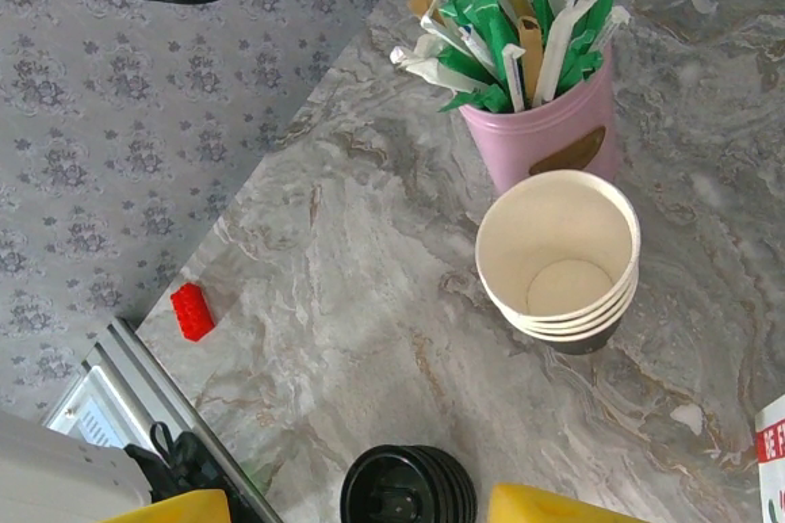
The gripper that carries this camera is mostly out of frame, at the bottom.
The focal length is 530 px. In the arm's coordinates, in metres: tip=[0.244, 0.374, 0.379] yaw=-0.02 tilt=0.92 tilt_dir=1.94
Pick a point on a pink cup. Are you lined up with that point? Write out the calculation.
Pink cup: at (566, 134)
Spot straight below the gripper: (579, 519)
Offset right in the picture ≈ 0.044 m, after correcting for the viewing angle (in raw pixels, the point is left of the landing spot)
Offset up in the picture ≈ 0.241 m
Picture right, in the arm's axes = (cos(yaw), sin(yaw)) = (cos(-0.02), sin(-0.02)) = (1.000, -0.020)
Picture up, in the arm's axes = (-sin(yaw), cos(yaw)) = (0.020, 1.000)
Move = offset right · picture right + offset up · picture up = 0.044 · (1.000, -0.020) + 0.241 · (0.020, 1.000) = (0.049, 0.240) m
Goal = tip + move = (0.244, 0.374) + (0.049, 0.240) = (0.293, 0.614) m
Distance to move = √(0.049² + 0.240²) = 0.245 m
Lined up (within 0.02 m)? 0.245 ≥ 0.02, so no
